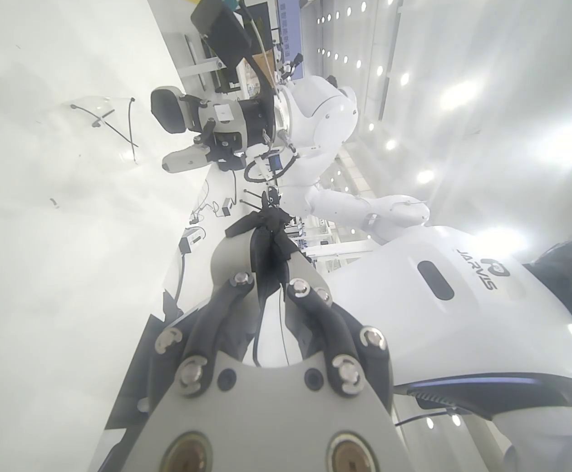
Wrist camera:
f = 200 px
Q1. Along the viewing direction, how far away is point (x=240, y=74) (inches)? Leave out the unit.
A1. 65.2

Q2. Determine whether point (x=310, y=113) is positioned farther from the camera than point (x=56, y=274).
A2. Yes.

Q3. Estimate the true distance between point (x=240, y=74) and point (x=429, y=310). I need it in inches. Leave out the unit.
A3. 81.1

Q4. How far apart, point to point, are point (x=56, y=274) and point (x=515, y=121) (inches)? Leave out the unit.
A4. 185.2

